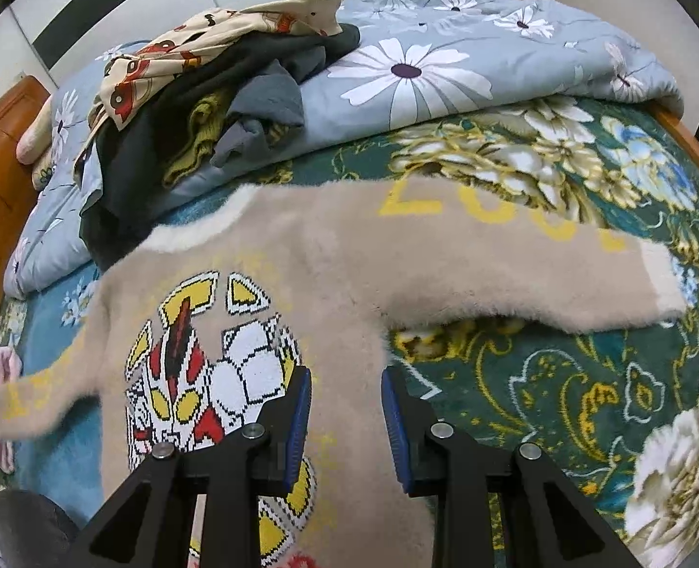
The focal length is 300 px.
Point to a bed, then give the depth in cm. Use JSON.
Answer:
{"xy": [563, 392], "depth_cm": 16.0}

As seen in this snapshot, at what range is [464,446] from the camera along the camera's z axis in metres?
0.067

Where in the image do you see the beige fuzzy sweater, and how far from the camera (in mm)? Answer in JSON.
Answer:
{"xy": [345, 275], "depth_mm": 215}

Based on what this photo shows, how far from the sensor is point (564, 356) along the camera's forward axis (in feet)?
0.564

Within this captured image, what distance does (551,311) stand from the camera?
0.560 feet

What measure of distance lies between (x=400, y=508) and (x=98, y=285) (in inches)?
14.91

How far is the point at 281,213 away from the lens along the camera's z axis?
0.861 ft

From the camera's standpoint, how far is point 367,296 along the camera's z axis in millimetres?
205

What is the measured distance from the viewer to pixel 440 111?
30.7cm

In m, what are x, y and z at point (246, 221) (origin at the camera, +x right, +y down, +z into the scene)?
(-0.100, -0.063, 0.277)

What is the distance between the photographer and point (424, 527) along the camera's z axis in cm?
13.2

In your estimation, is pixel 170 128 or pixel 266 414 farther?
pixel 170 128

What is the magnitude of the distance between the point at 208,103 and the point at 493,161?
0.326 metres

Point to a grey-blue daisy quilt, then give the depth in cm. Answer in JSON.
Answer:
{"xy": [441, 56], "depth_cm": 30.1}

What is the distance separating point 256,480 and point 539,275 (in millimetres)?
208

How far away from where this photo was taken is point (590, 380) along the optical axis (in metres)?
0.158

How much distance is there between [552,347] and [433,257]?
0.371 ft

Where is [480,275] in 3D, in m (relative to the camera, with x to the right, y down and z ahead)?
(0.087, -0.007, 0.184)

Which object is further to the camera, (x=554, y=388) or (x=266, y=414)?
(x=554, y=388)

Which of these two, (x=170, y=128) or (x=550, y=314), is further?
(x=170, y=128)
